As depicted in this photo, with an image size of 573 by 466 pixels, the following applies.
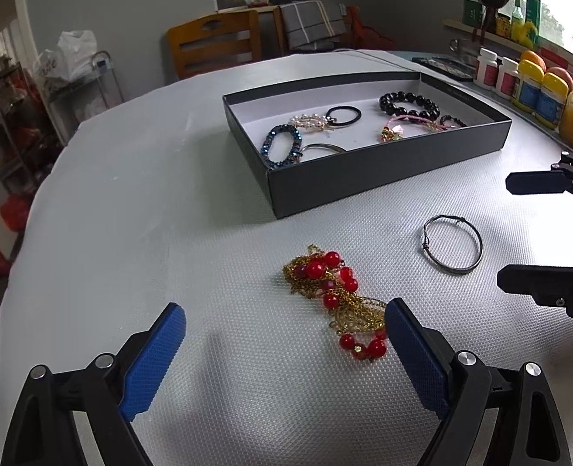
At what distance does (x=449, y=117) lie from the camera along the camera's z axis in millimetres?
278

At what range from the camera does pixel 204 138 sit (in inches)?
11.21

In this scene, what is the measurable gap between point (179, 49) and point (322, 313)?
128.3 cm

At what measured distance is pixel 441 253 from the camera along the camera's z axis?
155mm

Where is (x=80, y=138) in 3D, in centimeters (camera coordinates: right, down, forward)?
(-38.8, -17.8, 37.3)

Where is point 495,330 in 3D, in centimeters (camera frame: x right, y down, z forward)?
(12.2, 5.7, 11.3)

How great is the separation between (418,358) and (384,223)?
0.11m

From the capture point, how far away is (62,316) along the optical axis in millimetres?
141

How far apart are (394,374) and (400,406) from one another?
1.8 cm

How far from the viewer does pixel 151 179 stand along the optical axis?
239mm

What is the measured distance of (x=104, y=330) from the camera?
136mm

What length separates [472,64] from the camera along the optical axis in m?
0.57

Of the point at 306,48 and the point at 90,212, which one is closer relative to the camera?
the point at 90,212

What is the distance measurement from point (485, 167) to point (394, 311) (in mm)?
221

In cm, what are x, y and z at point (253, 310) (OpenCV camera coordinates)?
(-1.8, 4.2, 14.2)

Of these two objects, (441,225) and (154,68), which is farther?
(154,68)

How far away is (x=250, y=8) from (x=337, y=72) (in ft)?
3.05

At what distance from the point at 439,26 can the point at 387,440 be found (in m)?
1.36

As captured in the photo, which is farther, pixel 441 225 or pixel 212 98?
pixel 212 98

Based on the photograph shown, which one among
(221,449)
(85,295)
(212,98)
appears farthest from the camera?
(212,98)

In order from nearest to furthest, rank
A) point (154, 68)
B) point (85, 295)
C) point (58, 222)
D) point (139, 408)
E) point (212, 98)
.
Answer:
point (139, 408), point (85, 295), point (58, 222), point (212, 98), point (154, 68)

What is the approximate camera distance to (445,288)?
0.14 m

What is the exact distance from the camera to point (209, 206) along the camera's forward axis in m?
0.20
